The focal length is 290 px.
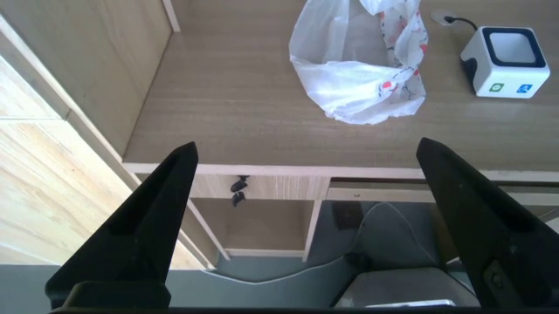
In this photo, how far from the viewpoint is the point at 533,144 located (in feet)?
1.490

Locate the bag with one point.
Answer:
(358, 60)

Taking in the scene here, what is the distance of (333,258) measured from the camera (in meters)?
1.052

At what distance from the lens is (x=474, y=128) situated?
469 mm

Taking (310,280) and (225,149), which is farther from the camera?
(310,280)

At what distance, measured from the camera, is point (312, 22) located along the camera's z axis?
552 millimetres

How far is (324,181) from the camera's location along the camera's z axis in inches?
19.53

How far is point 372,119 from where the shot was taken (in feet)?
1.422

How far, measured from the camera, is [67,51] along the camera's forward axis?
0.314 metres

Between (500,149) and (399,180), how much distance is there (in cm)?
15.7

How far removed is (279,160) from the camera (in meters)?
0.429

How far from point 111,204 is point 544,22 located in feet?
3.213

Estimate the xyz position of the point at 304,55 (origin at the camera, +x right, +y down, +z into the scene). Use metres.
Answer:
(0.040, -0.195, 0.516)

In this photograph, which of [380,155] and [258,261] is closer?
[380,155]

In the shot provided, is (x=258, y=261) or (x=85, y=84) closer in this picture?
(x=85, y=84)

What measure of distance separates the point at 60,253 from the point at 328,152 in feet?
2.888

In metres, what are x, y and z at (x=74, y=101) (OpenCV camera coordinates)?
(-0.238, -0.071, 0.325)

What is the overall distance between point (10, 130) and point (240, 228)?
0.740 metres
